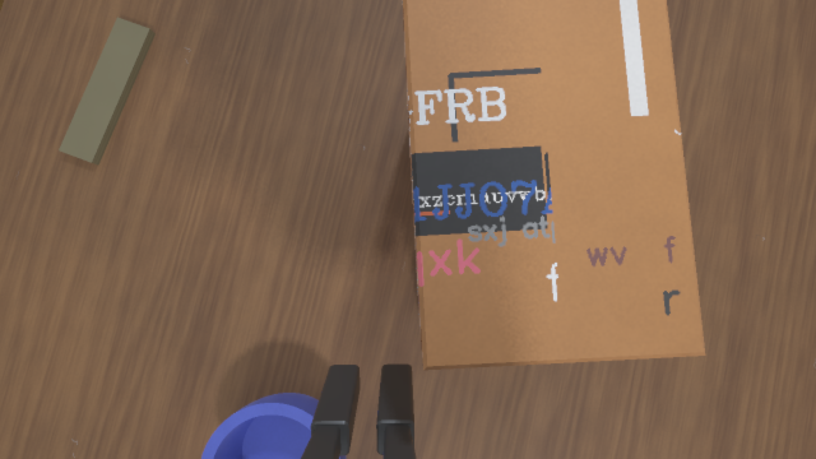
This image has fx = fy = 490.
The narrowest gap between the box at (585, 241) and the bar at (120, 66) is 12.7 centimeters.
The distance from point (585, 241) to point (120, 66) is 22.4 centimeters.
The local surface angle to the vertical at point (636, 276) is 90 deg.
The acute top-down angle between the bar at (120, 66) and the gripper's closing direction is 69 deg.
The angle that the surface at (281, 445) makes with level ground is 0 deg.
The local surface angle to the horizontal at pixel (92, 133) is 0 deg.
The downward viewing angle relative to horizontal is 85 deg.
